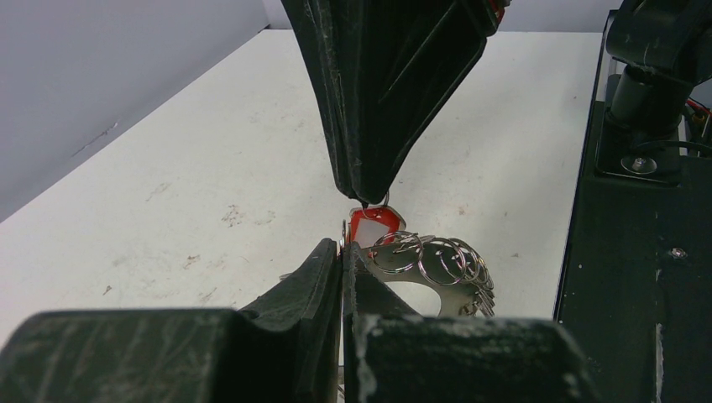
**Distance of pixel 449,149 from the lens? Use a full sentence.**
The distance from the camera to pixel 449,149 is 0.444 meters.

**I need to know which is nearer the camera, pixel 224,170 or pixel 165,243. Use a full sentence.**
For pixel 224,170 versus pixel 165,243, closer to the camera is pixel 165,243.

**depth from camera for pixel 40,302
Use a full sentence.**
Looking through the camera, pixel 40,302 is about 0.400 meters away.

**Measure how far pixel 243,168 and pixel 526,91 are from each other. Use a full sentence.**
The Euclidean distance from pixel 243,168 to pixel 526,91 measures 0.403 meters.

